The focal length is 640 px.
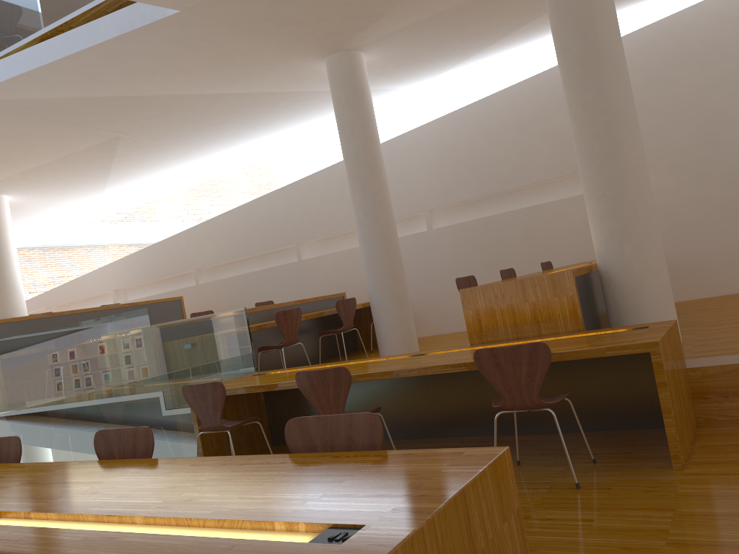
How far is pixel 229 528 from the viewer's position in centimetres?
149

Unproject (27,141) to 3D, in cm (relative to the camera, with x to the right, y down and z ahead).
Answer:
(-445, -176, 832)

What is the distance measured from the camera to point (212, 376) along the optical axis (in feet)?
16.2

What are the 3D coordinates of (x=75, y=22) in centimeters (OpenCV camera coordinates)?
(-281, -243, 611)

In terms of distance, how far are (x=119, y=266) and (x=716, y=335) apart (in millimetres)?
10171

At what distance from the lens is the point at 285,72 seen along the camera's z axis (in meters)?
7.17

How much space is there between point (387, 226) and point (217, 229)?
14.9 ft

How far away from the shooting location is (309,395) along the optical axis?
146 inches

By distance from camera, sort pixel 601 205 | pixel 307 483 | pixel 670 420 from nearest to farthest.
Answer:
pixel 307 483
pixel 670 420
pixel 601 205

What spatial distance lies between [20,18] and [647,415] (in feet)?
21.8

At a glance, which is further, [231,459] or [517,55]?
[517,55]

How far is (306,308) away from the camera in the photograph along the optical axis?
7793 millimetres

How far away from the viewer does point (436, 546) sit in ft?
4.15

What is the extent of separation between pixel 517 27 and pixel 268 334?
427 centimetres

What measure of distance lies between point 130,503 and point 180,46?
5.27m

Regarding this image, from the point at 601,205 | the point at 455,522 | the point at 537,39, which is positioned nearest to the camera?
the point at 455,522

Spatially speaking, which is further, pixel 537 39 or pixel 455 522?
pixel 537 39

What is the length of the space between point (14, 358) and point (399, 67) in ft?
17.4

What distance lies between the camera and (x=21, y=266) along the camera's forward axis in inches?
534

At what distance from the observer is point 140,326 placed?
5.86 meters

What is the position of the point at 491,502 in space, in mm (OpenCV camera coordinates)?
(290, 534, 1516)

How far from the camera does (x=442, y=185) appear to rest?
8284mm

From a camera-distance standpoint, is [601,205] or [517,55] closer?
[601,205]
